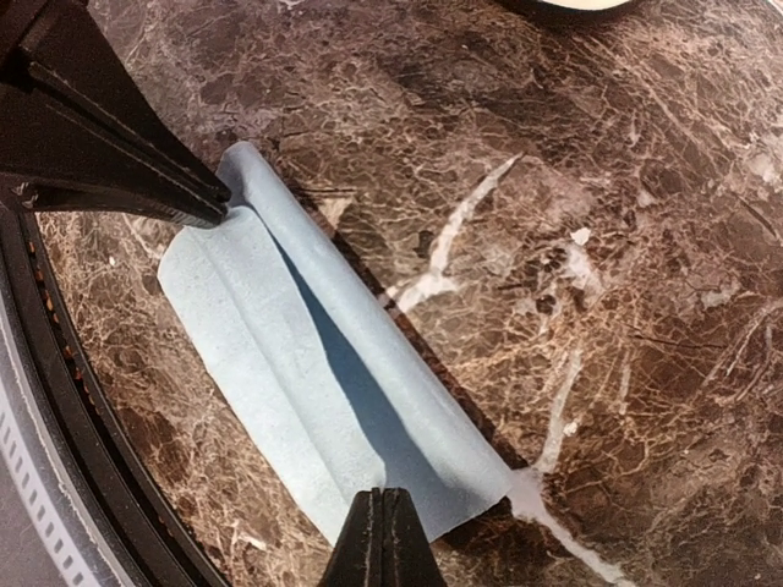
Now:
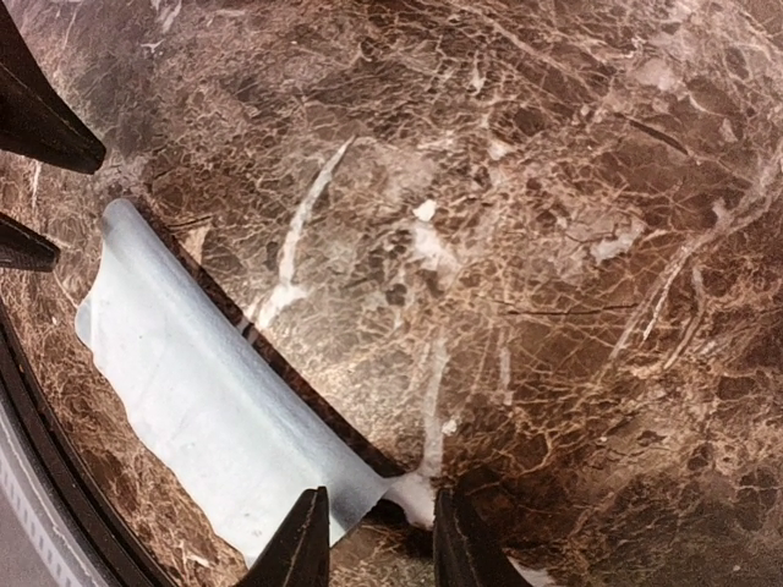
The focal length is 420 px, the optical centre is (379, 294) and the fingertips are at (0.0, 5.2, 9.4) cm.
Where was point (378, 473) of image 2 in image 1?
[508, 465]
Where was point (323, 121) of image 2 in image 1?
[493, 130]
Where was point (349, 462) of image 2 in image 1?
[480, 454]
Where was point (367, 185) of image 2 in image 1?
[531, 200]
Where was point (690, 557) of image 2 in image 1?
[727, 561]
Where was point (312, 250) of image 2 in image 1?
[470, 247]
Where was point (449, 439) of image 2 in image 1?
[568, 439]
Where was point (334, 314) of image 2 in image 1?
[483, 312]
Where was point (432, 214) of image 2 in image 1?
[586, 240]
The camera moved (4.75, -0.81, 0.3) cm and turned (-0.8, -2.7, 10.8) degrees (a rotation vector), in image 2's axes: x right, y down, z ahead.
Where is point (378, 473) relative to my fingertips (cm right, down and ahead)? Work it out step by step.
In image 1: (508, 465)
Lens distortion: too large to triangulate
Depth by eye ~ 10.7 cm
Right of the camera ~ 0.0 cm
Down from the camera ~ 4.9 cm
Offset = (right, down, depth) - fingertips = (0.0, 4.9, 10.7) - (0.0, 5.2, 9.4) = (0.0, -0.3, 1.3) cm
Between the fingers? maybe
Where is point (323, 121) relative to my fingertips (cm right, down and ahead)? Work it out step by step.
In image 1: (493, 130)
Lens distortion: large, but it has little effect on this depth
Without the rotation = (493, 130) rotated by (0.8, 2.7, -10.8) degrees = (481, 100)
Disparity in x = 481 - 323 = 158 px
Pixels from centre = 481 - 379 = 102 px
Depth = (focal length * move right - pixels from centre * move ahead) / disparity = (420 * 4.75 - 102 * 0.3) / 158 = (1995 - 30.6) / 158 = 1964.4 / 158 = 12.4 cm
Right of the camera ~ -1.8 cm
Down from the camera ~ -5.5 cm
Offset = (right, down, depth) - fingertips = (-1.8, -5.5, 12.4) - (0.0, 5.2, 9.4) = (-1.8, -10.7, 3.0) cm
Between the fingers? no
